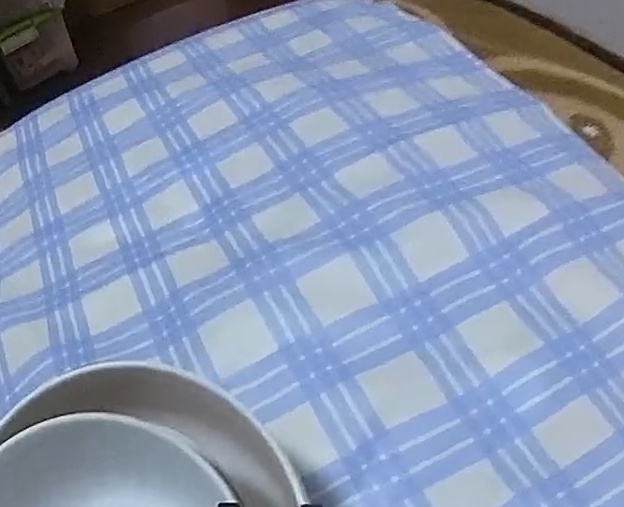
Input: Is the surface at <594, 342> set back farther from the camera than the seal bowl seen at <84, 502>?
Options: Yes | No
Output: Yes
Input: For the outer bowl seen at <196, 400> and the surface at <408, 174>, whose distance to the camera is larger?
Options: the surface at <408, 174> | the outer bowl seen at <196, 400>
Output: the surface at <408, 174>
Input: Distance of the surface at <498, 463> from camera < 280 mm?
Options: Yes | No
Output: Yes
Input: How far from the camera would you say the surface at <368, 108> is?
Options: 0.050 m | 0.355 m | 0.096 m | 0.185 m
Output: 0.355 m
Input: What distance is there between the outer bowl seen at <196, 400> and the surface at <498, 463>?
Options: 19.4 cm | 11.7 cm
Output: 11.7 cm
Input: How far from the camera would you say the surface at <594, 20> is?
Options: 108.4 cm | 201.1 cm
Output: 108.4 cm
